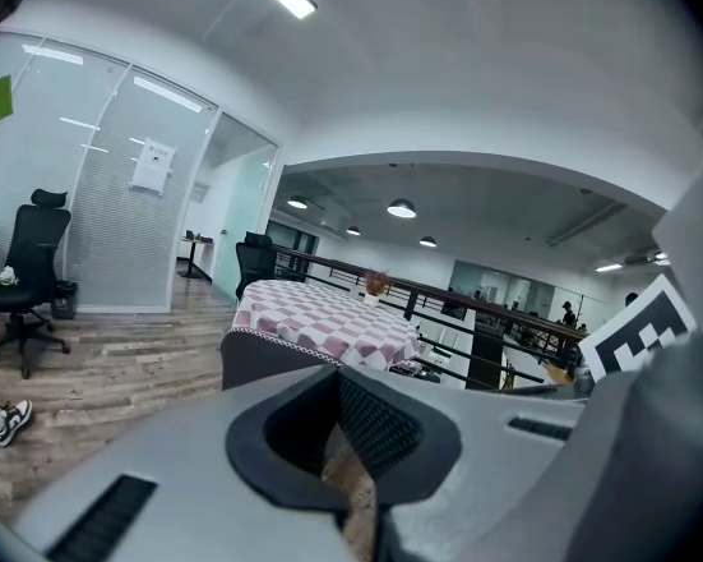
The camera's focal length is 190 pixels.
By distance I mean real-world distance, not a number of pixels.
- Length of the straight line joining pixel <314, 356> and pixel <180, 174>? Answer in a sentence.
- The Euclidean distance from pixel <314, 356> to pixel <180, 174> measures 2.24 metres.
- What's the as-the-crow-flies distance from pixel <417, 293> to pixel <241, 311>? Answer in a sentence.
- Pixel <417, 293> and pixel <241, 311> are 1.29 metres apart.
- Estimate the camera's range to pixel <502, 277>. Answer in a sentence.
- Pixel <502, 277> has a depth from the camera of 6.06 metres.
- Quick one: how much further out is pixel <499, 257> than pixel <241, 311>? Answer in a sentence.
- In this image, pixel <499, 257> is behind pixel <241, 311> by roughly 4.62 metres.
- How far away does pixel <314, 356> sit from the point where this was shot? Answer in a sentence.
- Pixel <314, 356> lies at roughly 0.37 metres from the camera.
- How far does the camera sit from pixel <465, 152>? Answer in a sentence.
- Along the camera's viewing axis, pixel <465, 152> is 1.32 metres out.
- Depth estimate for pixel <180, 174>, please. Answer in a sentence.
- From the look of it, pixel <180, 174> is 1.34 metres from the camera.
